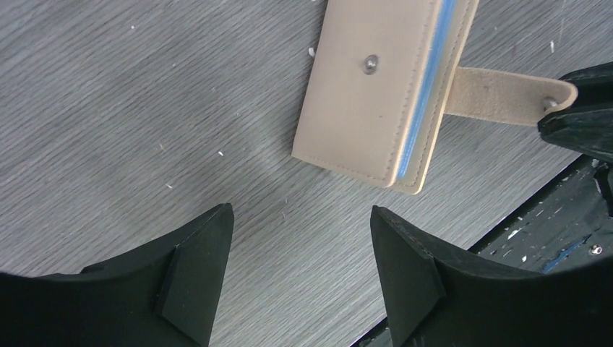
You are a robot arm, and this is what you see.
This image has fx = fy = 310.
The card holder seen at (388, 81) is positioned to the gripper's right.
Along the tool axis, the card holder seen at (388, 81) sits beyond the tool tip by 0.045 metres.
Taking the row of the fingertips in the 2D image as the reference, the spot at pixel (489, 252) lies below it.
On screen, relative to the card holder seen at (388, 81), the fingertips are lower.
